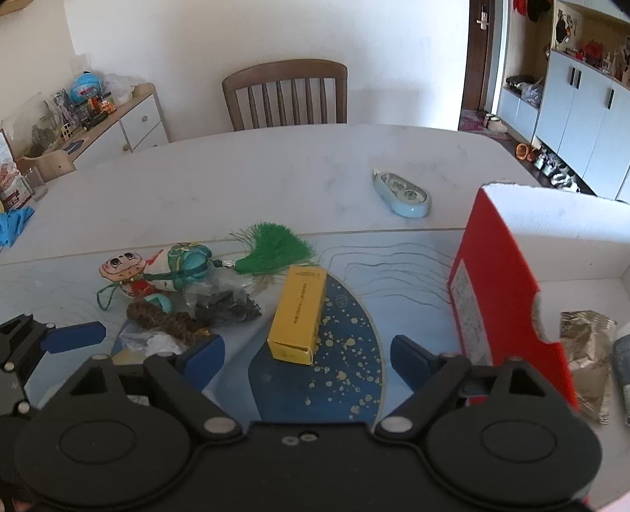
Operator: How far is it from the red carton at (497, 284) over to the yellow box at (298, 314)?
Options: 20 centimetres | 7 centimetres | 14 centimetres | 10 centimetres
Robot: 14 centimetres
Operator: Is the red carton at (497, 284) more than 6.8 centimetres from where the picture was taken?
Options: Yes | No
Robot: Yes
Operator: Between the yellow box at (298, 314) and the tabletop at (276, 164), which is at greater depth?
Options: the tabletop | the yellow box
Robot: the tabletop
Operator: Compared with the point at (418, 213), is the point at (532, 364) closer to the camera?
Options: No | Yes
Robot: Yes
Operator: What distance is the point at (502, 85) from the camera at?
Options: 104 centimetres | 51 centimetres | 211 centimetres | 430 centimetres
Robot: 211 centimetres
